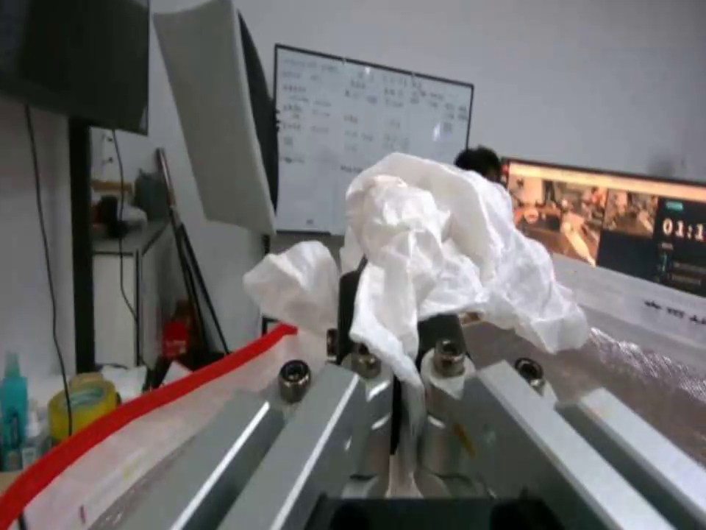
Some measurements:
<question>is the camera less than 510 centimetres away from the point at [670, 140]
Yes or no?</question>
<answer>Yes</answer>
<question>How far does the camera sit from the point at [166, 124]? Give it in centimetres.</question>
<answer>241</answer>
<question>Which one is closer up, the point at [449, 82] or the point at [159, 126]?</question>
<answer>point at [159, 126]</answer>
